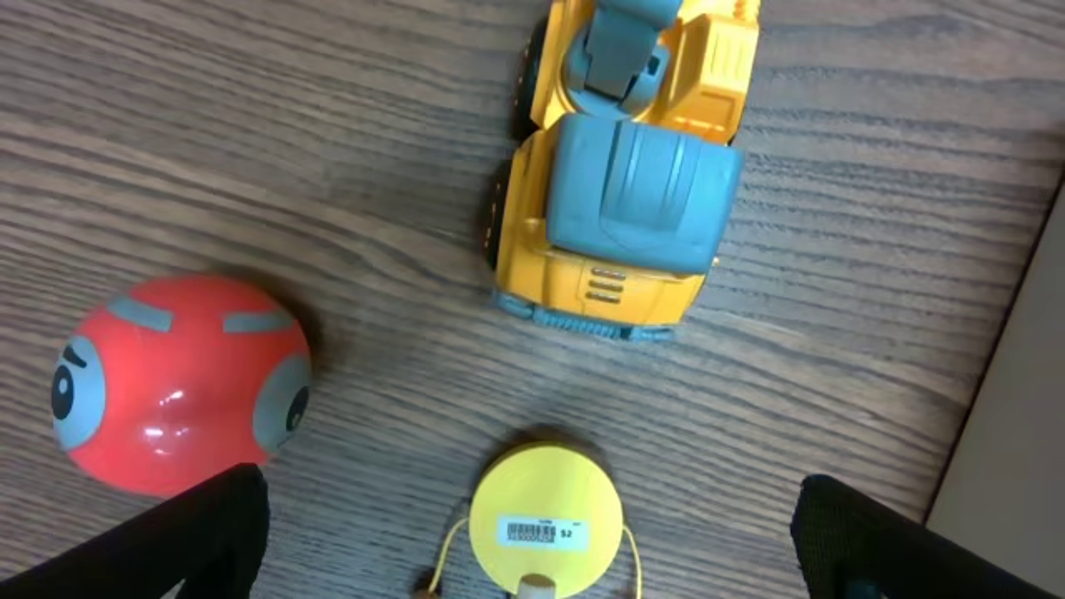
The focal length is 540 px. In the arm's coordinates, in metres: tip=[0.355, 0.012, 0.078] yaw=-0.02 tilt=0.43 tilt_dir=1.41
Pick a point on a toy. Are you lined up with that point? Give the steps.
Toy: at (183, 376)
Where the gripper would land: (516, 394)
Offset right in the image ≈ -0.077 m
Offset up in the image ≈ 0.015 m
Image right, in the arm's axes = (cos(yaw), sin(yaw)) = (cos(-0.02), sin(-0.02)) = (1.000, -0.020)
Image up, in the arm's axes = (-sin(yaw), cos(yaw)) = (0.020, 1.000)
Move = offset right × image right + offset up × image up = -0.077 × (1.000, -0.020) + 0.015 × (0.020, 1.000) = (-0.077, 0.017) m
New position = tip + move = (0.355, 0.012) + (-0.077, 0.017) = (0.278, 0.029) m
Length of the move = √((-0.077)² + 0.017²) = 0.079 m
Lined up (within 0.02 m)? 0.079 ≥ 0.02, so no
